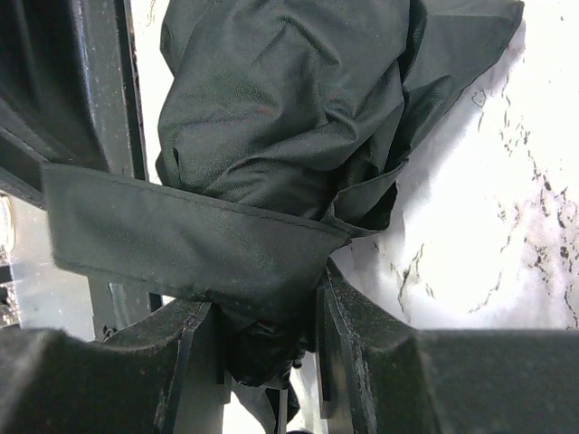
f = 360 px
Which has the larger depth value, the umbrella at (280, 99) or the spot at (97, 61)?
The spot at (97, 61) is more distant.
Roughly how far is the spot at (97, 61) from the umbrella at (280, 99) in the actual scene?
It comes to 26.3 cm.
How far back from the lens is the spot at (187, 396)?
It's about 7.1 cm away.
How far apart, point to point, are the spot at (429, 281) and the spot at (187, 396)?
I'd say 9.2 cm.
